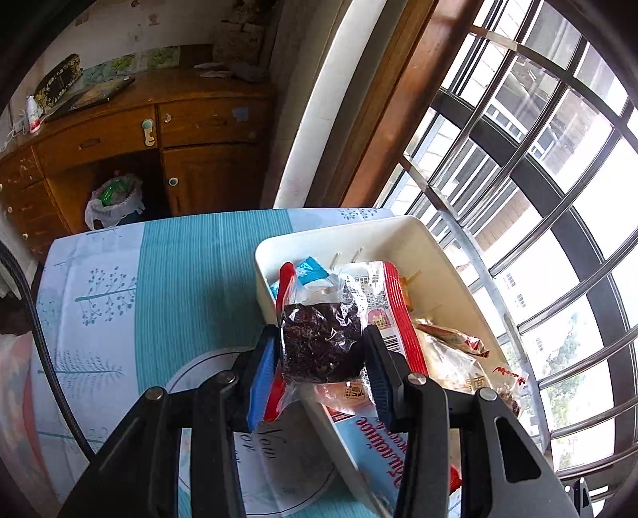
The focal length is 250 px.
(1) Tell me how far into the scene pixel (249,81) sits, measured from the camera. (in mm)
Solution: 573mm
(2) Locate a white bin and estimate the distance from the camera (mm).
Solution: (403,231), 346mm
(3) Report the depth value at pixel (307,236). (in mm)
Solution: 257mm
